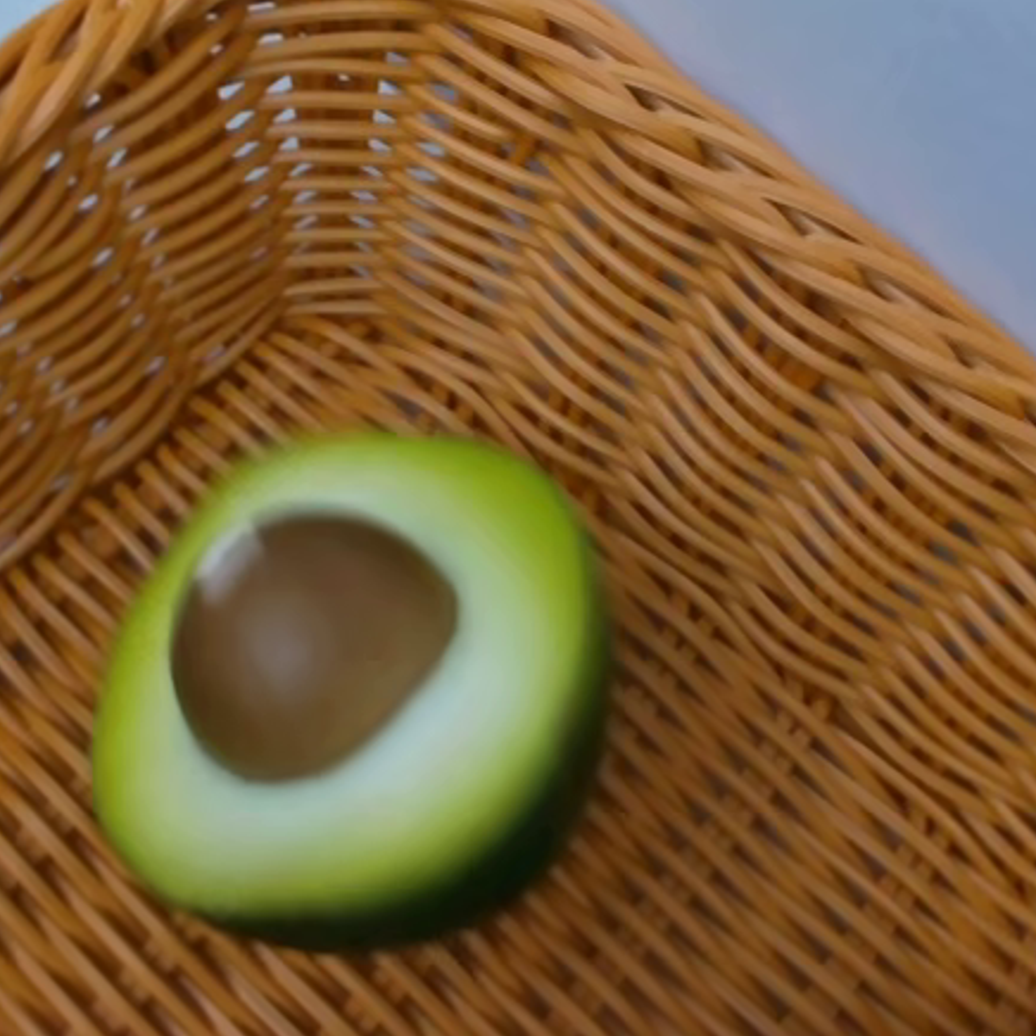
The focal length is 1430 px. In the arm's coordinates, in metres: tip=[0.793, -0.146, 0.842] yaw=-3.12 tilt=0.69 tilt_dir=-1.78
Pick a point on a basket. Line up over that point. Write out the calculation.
Basket: pixel (321, 172)
Where the gripper would land: (454, 858)
Gap right in the picture: about -0.014 m
Gap up in the picture: about 0.096 m
Picture right, in the arm's axes = (cos(yaw), sin(yaw)) = (cos(-3.12), sin(-3.12)) = (-1.000, -0.022)
Picture up, in the arm's axes = (-sin(yaw), cos(yaw)) = (0.022, -1.000)
Move = gap right * picture right + gap up * picture up = -0.014 * (-1.000, -0.022) + 0.096 * (0.022, -1.000) = (0.016, -0.096) m
New position = tip + move = (0.793, -0.146) + (0.016, -0.096) = (0.809, -0.242) m
Distance to move = sqrt(0.016^2 + (-0.096)^2) = 0.097 m
Lined up to begin with (within 0.02 m)? 0.097 >= 0.02, so no
